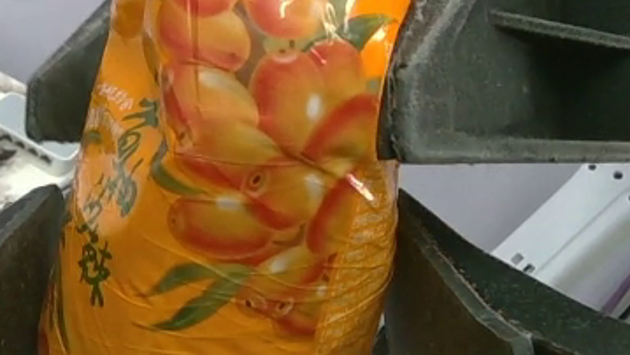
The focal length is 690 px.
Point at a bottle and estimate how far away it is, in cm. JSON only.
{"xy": [221, 271], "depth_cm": 9.6}
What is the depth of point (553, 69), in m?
0.136
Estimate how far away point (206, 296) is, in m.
0.097
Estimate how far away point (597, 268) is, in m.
0.484
